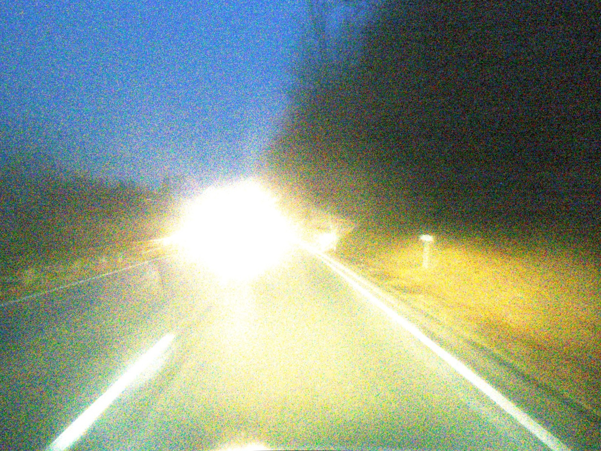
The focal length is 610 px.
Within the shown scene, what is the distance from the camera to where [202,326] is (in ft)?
28.7

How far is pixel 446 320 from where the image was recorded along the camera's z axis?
9.28 metres

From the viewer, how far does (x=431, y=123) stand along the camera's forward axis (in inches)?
1021

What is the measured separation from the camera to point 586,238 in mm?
10535

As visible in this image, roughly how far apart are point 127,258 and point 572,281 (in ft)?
58.3

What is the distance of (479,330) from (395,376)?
258cm

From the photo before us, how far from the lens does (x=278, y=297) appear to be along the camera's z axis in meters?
12.7

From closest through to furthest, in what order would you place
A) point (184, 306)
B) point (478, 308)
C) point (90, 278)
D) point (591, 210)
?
point (478, 308) < point (184, 306) < point (591, 210) < point (90, 278)

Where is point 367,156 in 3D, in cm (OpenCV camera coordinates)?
(460, -453, 4147)

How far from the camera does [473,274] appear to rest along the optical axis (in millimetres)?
12717

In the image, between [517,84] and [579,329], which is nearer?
[579,329]

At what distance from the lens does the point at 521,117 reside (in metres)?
20.3

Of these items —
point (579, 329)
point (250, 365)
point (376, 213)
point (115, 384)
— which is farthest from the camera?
point (376, 213)

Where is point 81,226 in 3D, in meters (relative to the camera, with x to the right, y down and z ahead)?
(-20.89, 0.13, 57.86)

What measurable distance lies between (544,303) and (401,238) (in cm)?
1445

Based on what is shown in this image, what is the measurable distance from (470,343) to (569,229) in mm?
5036

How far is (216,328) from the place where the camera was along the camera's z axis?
884 centimetres

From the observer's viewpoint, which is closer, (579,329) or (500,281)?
(579,329)

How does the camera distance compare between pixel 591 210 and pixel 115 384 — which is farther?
pixel 591 210

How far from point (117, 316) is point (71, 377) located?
12.6ft

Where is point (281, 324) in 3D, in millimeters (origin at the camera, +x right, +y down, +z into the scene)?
(-279, 1416, 9156)

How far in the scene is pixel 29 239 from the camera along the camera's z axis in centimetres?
4836

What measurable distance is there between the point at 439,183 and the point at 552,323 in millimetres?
17844
